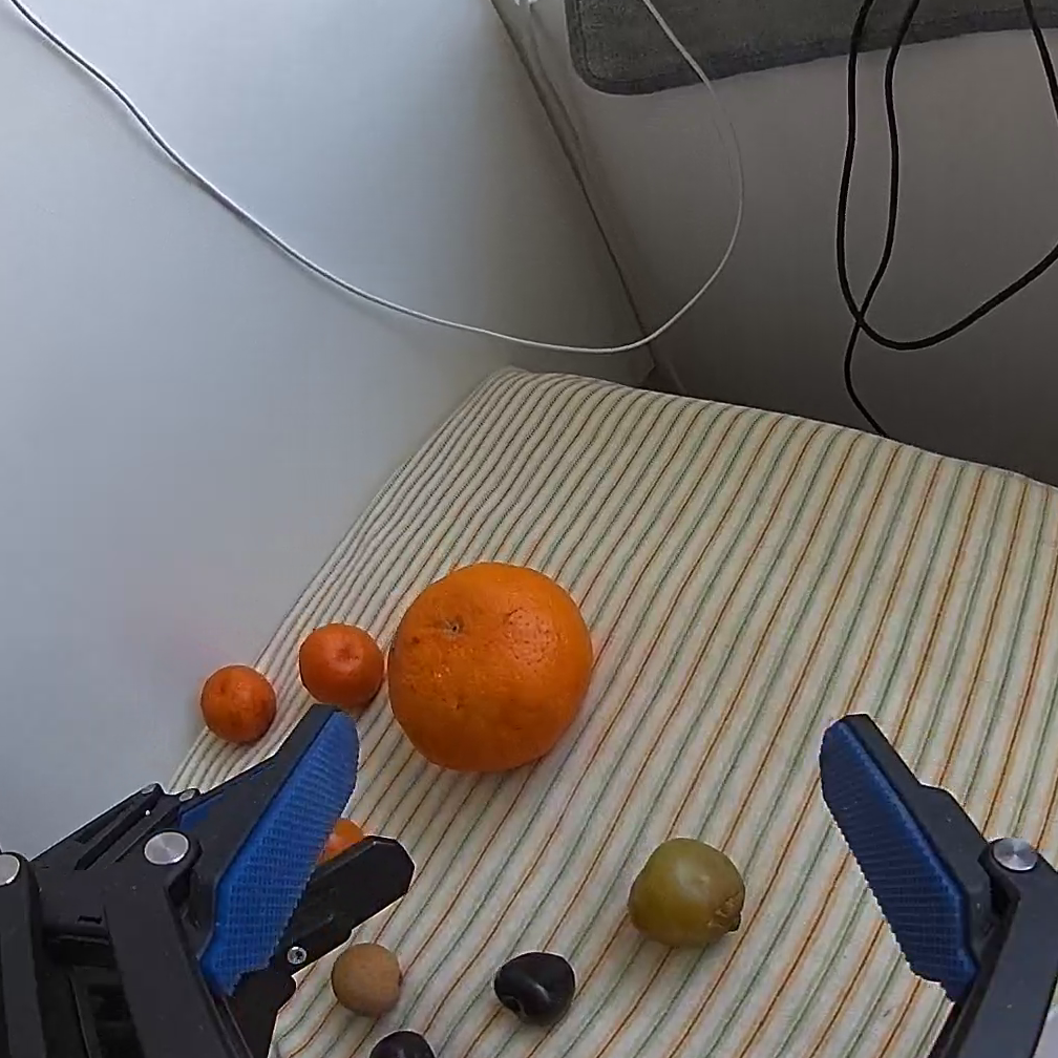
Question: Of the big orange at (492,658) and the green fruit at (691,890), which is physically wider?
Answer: the big orange

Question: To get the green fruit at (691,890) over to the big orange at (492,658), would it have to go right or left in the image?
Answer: left

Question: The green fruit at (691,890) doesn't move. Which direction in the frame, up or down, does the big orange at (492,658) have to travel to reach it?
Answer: down

